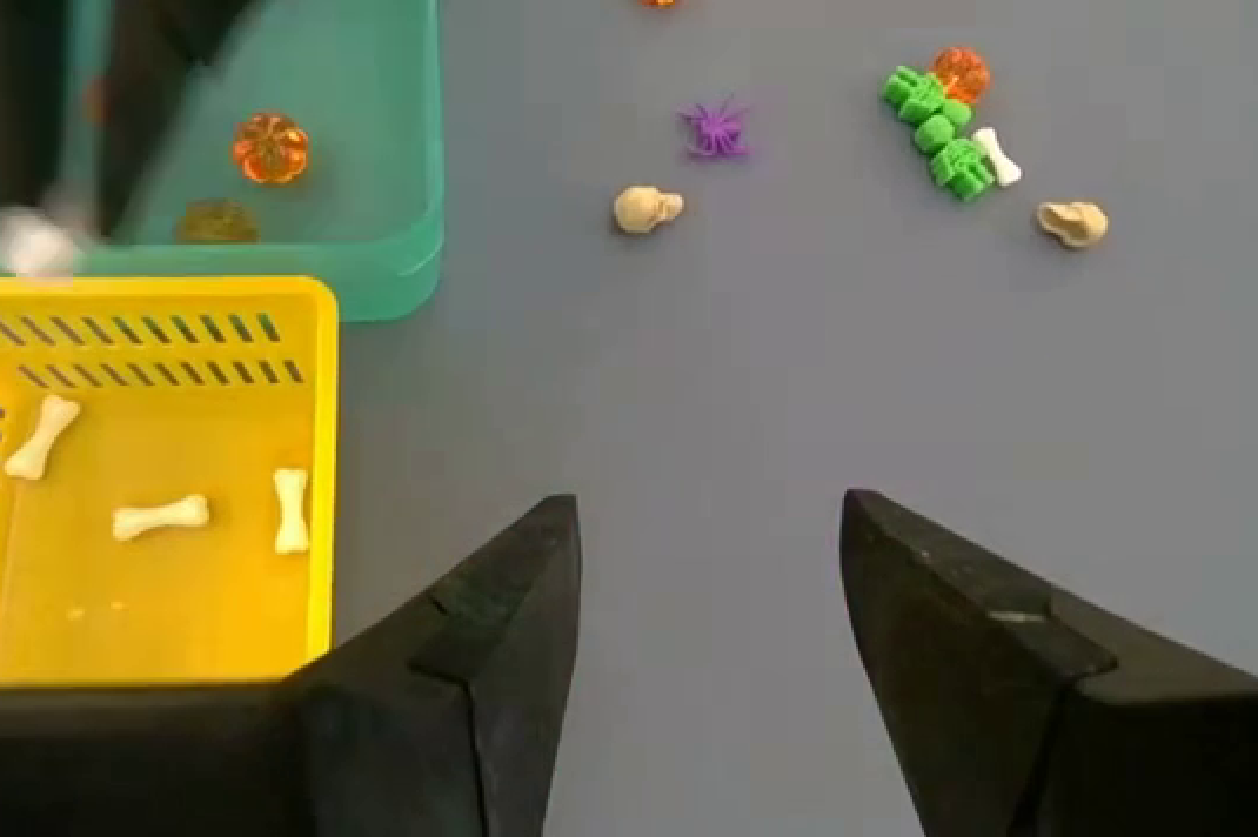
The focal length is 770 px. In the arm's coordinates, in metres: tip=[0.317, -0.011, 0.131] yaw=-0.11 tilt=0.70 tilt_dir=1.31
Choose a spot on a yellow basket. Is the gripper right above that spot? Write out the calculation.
Yellow basket: pixel (123, 638)
Where the gripper would land: (612, 611)
Error right in the picture ≈ -0.138 m
Error up in the picture ≈ -0.010 m
Picture right, in the arm's axes = (cos(yaw), sin(yaw)) = (cos(-0.11), sin(-0.11)) = (0.994, -0.110)
Picture up, in the arm's axes = (-sin(yaw), cos(yaw)) = (0.110, 0.994)
Move = error right * picture right + error up * picture up = -0.138 * (0.994, -0.110) + (-0.010) * (0.110, 0.994) = (-0.138, 0.005) m
Target = tip + move = (0.317, -0.011) + (-0.138, 0.005) = (0.179, -0.006) m
Distance to move = sqrt((-0.138)^2 + 0.005^2) = 0.138 m
Lined up (within 0.02 m)? 0.138 >= 0.02, so no
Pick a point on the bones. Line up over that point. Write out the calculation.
Bones: pixel (163, 520)
Where the gripper would land: (612, 611)
Error right in the picture ≈ -0.131 m
Error up in the picture ≈ 0.022 m
Picture right, in the arm's axes = (cos(yaw), sin(yaw)) = (cos(-0.11), sin(-0.11)) = (0.994, -0.110)
Picture up, in the arm's axes = (-sin(yaw), cos(yaw)) = (0.110, 0.994)
Move = error right * picture right + error up * picture up = -0.131 * (0.994, -0.110) + 0.022 * (0.110, 0.994) = (-0.128, 0.036) m
Target = tip + move = (0.317, -0.011) + (-0.128, 0.036) = (0.189, 0.025) m
Distance to move = sqrt((-0.128)^2 + 0.036^2) = 0.133 m
Lined up already (within 0.02 m)? 0.133 >= 0.02, so no
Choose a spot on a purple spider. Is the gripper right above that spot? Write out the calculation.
Purple spider: pixel (713, 128)
Where the gripper would land: (612, 611)
Error right in the picture ≈ 0.034 m
Error up in the picture ≈ 0.175 m
Picture right, in the arm's axes = (cos(yaw), sin(yaw)) = (cos(-0.11), sin(-0.11)) = (0.994, -0.110)
Picture up, in the arm's axes = (-sin(yaw), cos(yaw)) = (0.110, 0.994)
Move = error right * picture right + error up * picture up = 0.034 * (0.994, -0.110) + 0.175 * (0.110, 0.994) = (0.053, 0.170) m
Target = tip + move = (0.317, -0.011) + (0.053, 0.170) = (0.370, 0.159) m
Distance to move = sqrt(0.053^2 + 0.170^2) = 0.178 m
Lined up (within 0.02 m)? 0.178 >= 0.02, so no
